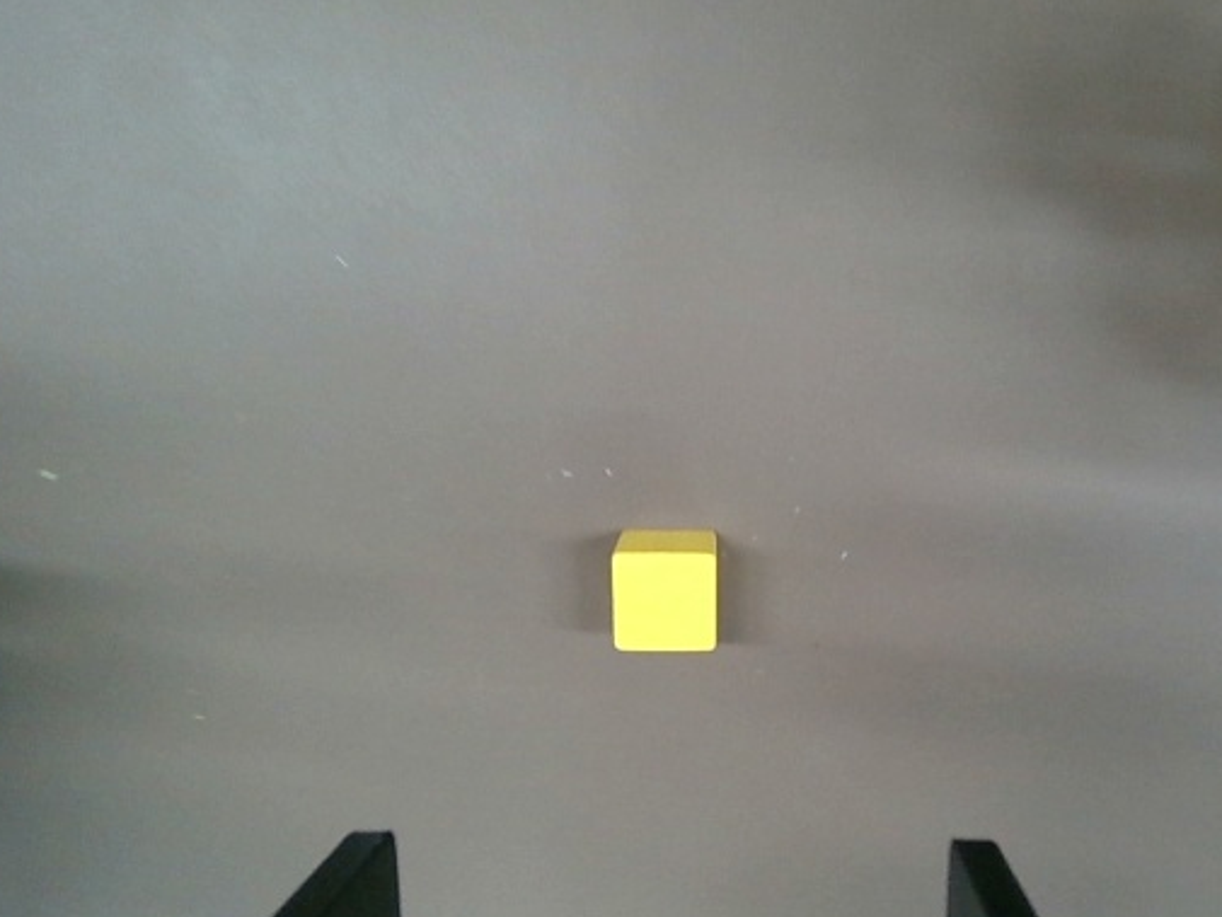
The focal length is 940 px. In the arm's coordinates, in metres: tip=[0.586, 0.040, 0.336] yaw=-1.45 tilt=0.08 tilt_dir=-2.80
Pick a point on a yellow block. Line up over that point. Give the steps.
Yellow block: pixel (666, 567)
Going straight down, the gripper lands at: (706, 515)
Error right in the image ≈ -0.018 m
Error up in the image ≈ -0.016 m
Image right, in the arm's axes = (cos(yaw), sin(yaw)) = (cos(-1.45), sin(-1.45)) = (0.121, -0.993)
Image up, in the arm's axes = (-sin(yaw), cos(yaw)) = (0.993, 0.121)
Move = error right · image right + error up · image up = -0.018 · (0.121, -0.993) + (-0.016) · (0.993, 0.121) = (-0.018, 0.016) m
New position = tip + move = (0.586, 0.040) + (-0.018, 0.016) = (0.568, 0.056) m
Length of the move = √((-0.018)² + 0.016²) = 0.024 m
Lined up before moving (within 0.02 m)? 0.024 ≥ 0.02, so no
